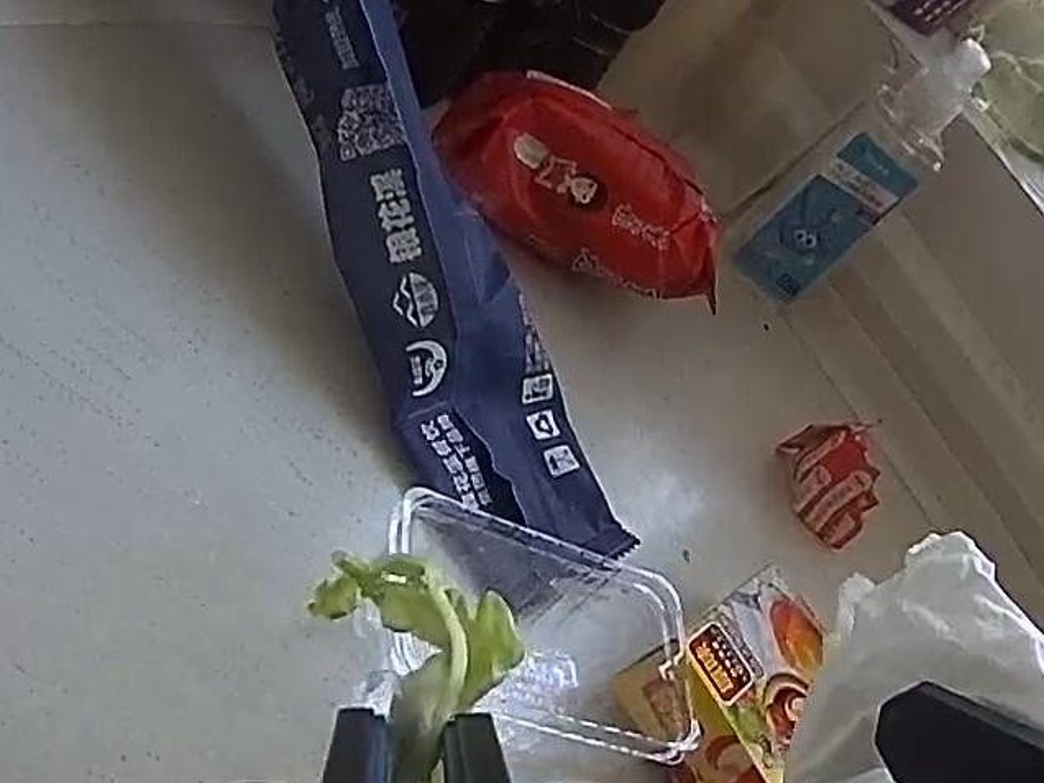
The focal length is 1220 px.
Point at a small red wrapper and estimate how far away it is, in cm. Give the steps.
Pixel: (831, 475)
Edges: (818, 424), (851, 543)
Size in the image = √((851 - 818)² + (543 - 424)²) = 123 px
Actual size ≈ 4.4 cm
Depth = focal length × actual size / size in the image = 1220 × 4.4 / 123 = 43.6 cm
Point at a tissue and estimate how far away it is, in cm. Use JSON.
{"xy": [946, 657], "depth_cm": 19.3}
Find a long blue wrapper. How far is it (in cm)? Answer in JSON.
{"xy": [404, 230], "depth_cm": 32.3}
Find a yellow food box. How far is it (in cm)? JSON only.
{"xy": [728, 696], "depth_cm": 29.7}
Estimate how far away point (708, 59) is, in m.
0.50
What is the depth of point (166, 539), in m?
0.27
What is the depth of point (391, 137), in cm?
32.7
